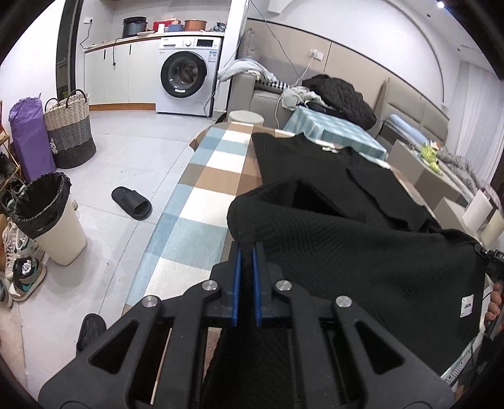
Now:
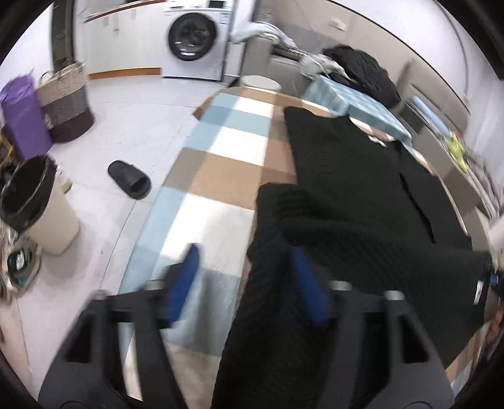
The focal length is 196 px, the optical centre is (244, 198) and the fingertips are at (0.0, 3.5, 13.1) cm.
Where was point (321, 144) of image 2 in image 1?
[281, 156]
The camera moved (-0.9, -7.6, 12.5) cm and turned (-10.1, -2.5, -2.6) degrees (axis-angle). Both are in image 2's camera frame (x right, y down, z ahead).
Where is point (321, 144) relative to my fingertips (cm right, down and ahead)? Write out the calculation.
Same point in image 1: (281, 156)
Lens distortion: too large to triangulate
Depth by eye ≈ 28.6 cm
Right of the camera ≈ 12.2 cm
Down from the camera ≈ -8.6 cm
Offset = (right, down, depth) - fingertips = (12.2, -8.6, 28.6) - (0.0, 3.5, 13.1) = (12.2, -12.1, 15.5) cm
If I closed now, would that point be between the fingertips? no
